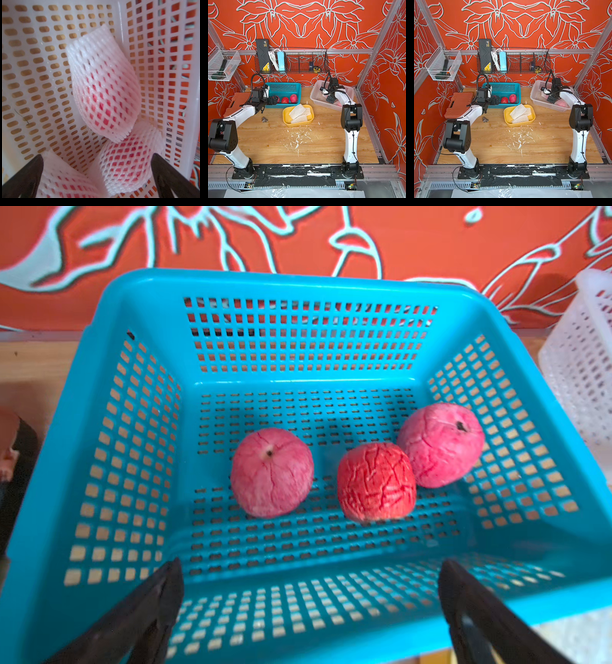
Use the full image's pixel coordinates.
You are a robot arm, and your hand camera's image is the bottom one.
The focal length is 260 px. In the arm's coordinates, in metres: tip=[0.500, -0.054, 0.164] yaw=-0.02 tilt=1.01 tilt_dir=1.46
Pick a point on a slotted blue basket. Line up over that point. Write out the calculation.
Slotted blue basket: pixel (298, 282)
Where the gripper would land: (289, 581)
Error right in the image ≈ -0.006 m, after correcting for the viewing angle (in raw pixels, the point is right of the landing spot)
Error up in the image ≈ 0.217 m
Image right, in the arm's axes = (cos(yaw), sin(yaw)) = (cos(-0.02), sin(-0.02)) = (1.000, -0.020)
Image up, in the arm's axes = (-sin(yaw), cos(yaw)) = (0.020, 1.000)
Move = error right × image right + error up × image up = -0.006 × (1.000, -0.020) + 0.217 × (0.020, 1.000) = (-0.002, 0.217) m
New position = tip + move = (0.500, -0.054) + (-0.002, 0.217) = (0.498, 0.163) m
Length of the move = √((-0.002)² + 0.217²) = 0.217 m
Lined up to begin with (within 0.02 m)? 0.217 ≥ 0.02, so no
